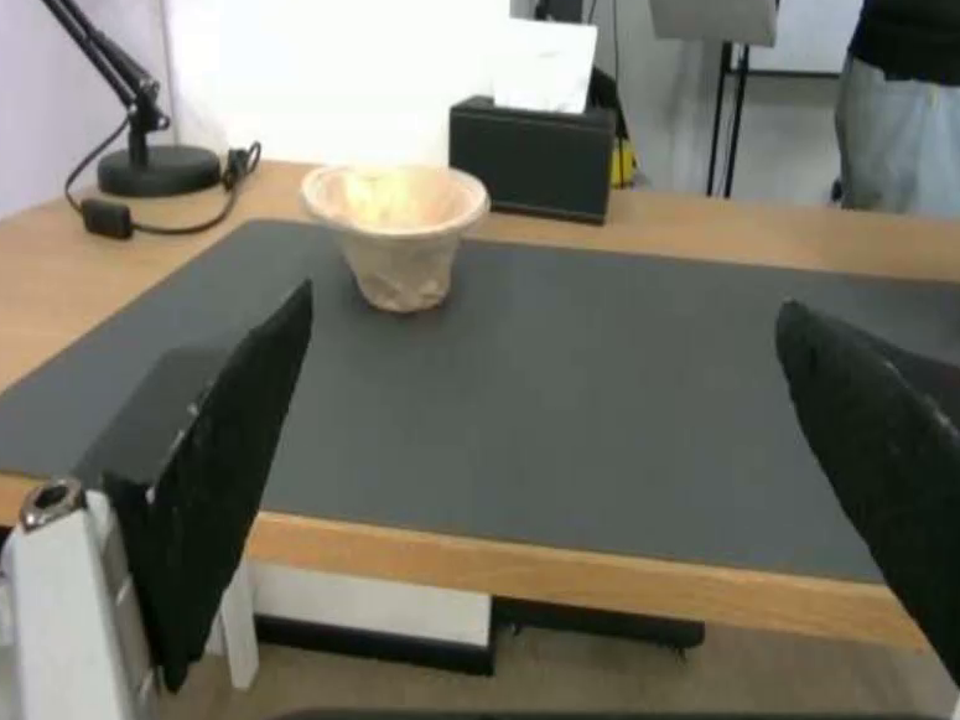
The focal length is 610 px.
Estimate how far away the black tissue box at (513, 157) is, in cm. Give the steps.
True size ≈ 19.4 cm
Opposite edges: (450, 151), (610, 167)
Size in pixels = √((610 − 450)² + (167 − 151)²) = 161 px
Depth = focal length × true size / size in pixels = 610 × 19.4 / 161 = 73.5 cm
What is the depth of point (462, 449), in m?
0.361
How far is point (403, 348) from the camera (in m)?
0.453
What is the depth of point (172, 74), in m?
0.935
